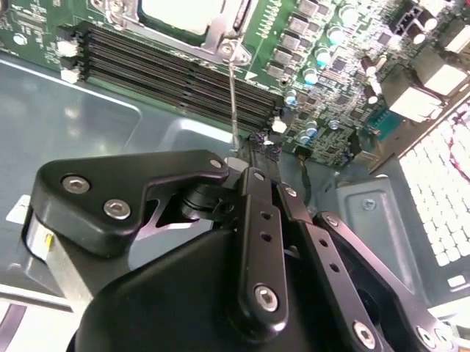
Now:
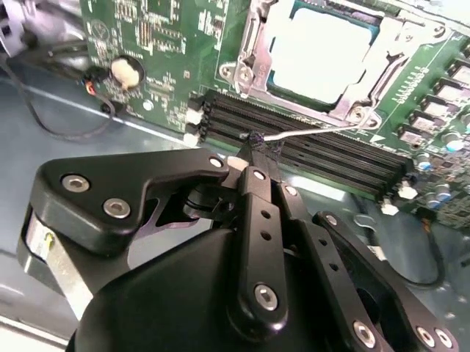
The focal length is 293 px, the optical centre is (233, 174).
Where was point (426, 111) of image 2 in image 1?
[283, 44]
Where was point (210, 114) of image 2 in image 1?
[87, 48]
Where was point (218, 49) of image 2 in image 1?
out of view
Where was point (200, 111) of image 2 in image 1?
[74, 43]
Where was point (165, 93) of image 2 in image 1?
[37, 25]
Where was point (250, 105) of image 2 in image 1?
[127, 39]
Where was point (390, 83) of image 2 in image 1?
[250, 16]
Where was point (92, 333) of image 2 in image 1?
on the gripper
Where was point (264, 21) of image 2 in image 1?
out of view
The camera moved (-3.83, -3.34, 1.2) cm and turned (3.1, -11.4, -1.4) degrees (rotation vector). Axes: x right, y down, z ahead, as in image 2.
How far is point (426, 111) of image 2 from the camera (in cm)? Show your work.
Same point in image 1: (283, 44)
Lens distortion: small
Corrected for the turn = (283, 44) rotated by (-3.1, 11.4, 1.4) degrees = (347, 58)
Shift in x = 347 - 426 = -79 px
Pixels from centre = 347 - 233 = 114 px
Depth = (focal length * move right - pixels from centre * move ahead) / shift = (293 * (-3.83) - 114 * 1.2) / (-79) = (-1122.19 - 136.8) / (-79) = -1258.99 / (-79) = 15.9 cm
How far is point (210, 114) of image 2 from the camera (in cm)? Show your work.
Same point in image 1: (87, 48)
Lens distortion: small
Corrected for the turn = (87, 48) rotated by (-3.1, 11.4, 1.4) degrees = (159, 72)
Shift in x = 159 - 210 = -51 px
Pixels from centre = 159 - 233 = -74 px
Depth = (focal length * move right - pixels from centre * move ahead) / shift = (293 * (-3.83) - (-74) * 1.2) / (-51) = (-1122.19 - (-88.8)) / (-51) = -1033.39 / (-51) = 20.3 cm
